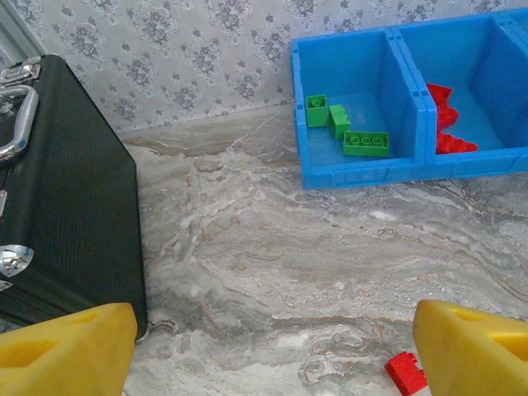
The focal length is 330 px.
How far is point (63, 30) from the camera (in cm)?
48.6
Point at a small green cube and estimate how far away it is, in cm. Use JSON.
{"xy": [340, 124], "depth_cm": 49.3}
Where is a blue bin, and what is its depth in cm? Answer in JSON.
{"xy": [373, 72], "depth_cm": 53.9}
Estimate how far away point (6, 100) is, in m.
0.317
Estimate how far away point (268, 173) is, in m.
0.502
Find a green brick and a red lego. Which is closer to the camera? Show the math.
Green brick: at (358, 143), depth ~ 48.2 cm
Red lego: at (409, 379), depth ~ 28.8 cm
Comparison: 28.8 < 48.2
Closer: red lego
